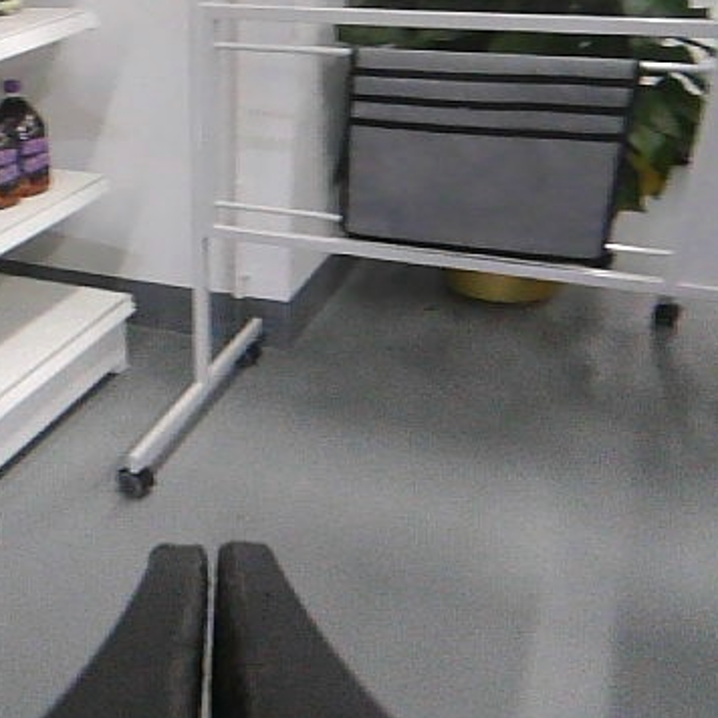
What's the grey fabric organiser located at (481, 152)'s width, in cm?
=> 39 centimeters.
